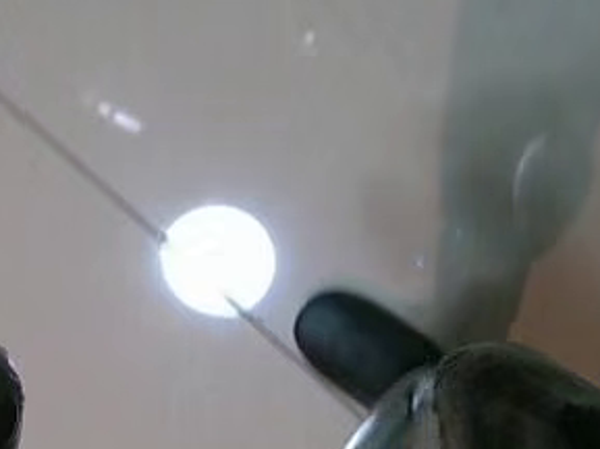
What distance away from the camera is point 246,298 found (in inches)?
25.76

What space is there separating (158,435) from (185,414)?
0.029 m

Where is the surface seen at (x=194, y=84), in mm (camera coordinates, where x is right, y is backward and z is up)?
(-83, -658, 108)

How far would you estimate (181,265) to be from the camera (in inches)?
25.91

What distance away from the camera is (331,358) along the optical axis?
2.048ft

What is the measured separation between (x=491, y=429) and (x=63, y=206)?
615 mm

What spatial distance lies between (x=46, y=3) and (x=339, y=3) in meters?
0.228

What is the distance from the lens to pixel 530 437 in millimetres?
81

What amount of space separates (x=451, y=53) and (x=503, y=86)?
0.044 m

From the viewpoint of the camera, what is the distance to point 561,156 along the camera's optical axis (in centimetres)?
64.4

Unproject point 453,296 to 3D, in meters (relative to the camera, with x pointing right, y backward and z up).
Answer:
(0.112, -0.648, -0.054)

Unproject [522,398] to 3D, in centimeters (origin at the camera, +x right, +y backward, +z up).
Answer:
(2.1, -8.5, -1.7)

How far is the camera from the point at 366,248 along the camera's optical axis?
0.653 m

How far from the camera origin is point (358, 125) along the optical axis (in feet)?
2.155

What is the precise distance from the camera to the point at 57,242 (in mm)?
667

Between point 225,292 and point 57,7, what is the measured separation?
0.261 m

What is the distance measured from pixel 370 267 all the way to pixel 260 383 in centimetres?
12.3

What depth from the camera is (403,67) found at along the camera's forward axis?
655 mm
